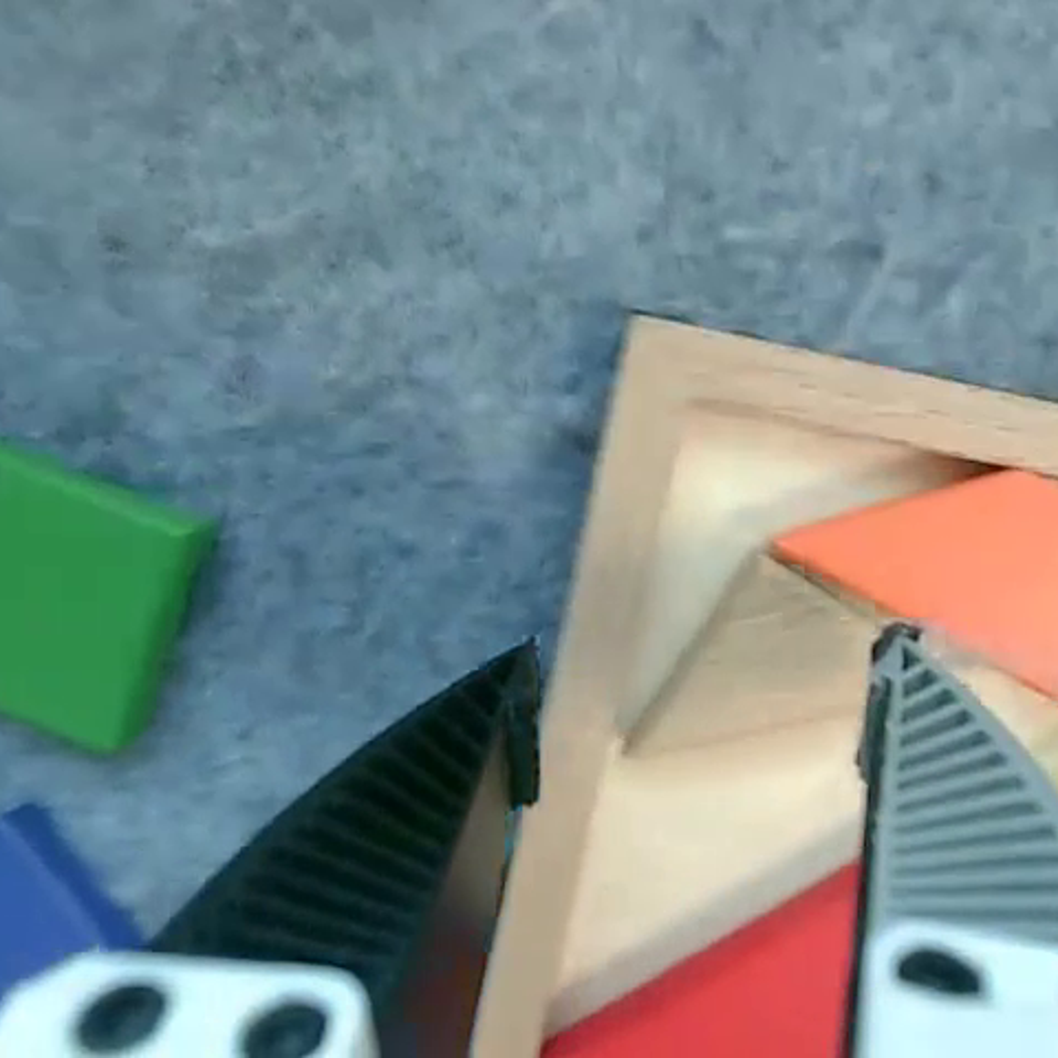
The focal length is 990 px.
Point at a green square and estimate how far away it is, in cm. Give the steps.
Position in the image: (49, 620)
Endpoints: (4, 714), (95, 477)
Size in pixels = √((95 − 4)² + (714 − 477)²) = 254 px
True size ≈ 3.6 cm
Depth = focal length × true size ÷ size in pixels = 990 × 3.6 ÷ 254 = 14.0 cm
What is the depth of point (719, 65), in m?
0.140
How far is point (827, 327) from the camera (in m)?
0.141
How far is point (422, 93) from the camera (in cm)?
14.1
